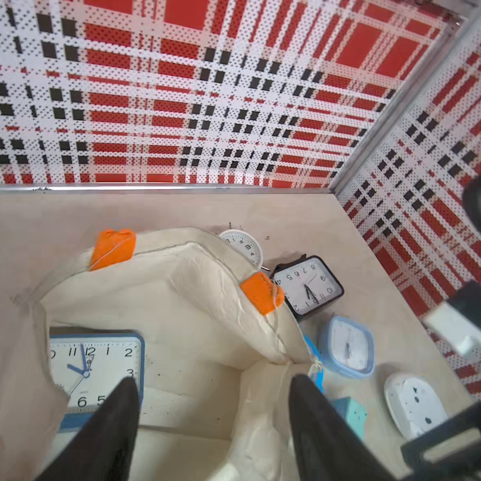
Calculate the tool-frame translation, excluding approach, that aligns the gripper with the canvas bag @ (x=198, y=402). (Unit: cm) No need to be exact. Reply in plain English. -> 2 cm to the left and 29 cm down in the gripper's own frame.
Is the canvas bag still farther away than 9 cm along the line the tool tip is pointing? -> Yes
